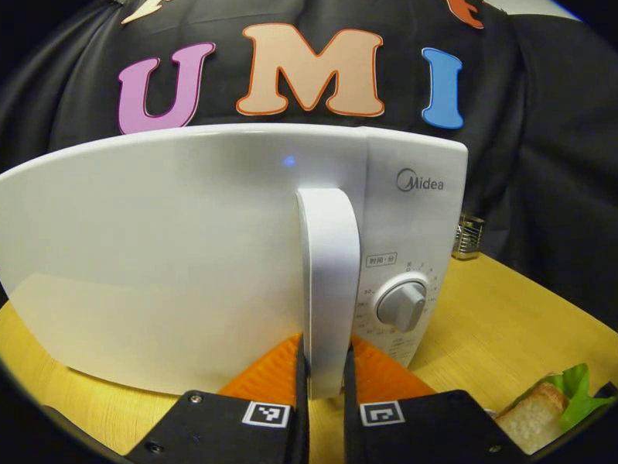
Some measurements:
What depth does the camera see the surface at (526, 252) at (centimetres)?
Roughly 64.4 centimetres.
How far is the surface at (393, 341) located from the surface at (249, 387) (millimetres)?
I'd say 111 millimetres.
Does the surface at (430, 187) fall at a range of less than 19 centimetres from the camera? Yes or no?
Yes
